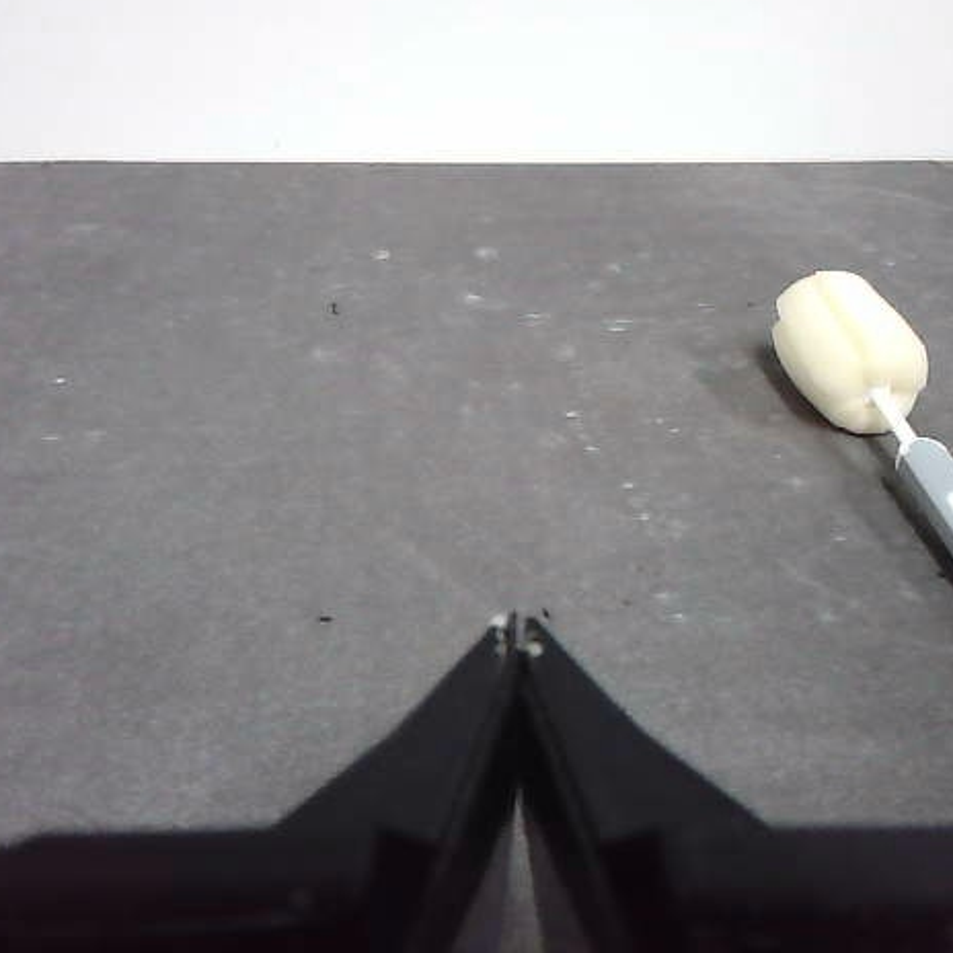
gripper aperture needed for the sponge at (x=845, y=346)? -> 5.6 cm
Quick one: depth of the sponge at (x=845, y=346)? -> 40.5 cm
how long the sponge at (x=845, y=346) in real life -> 8.1 cm
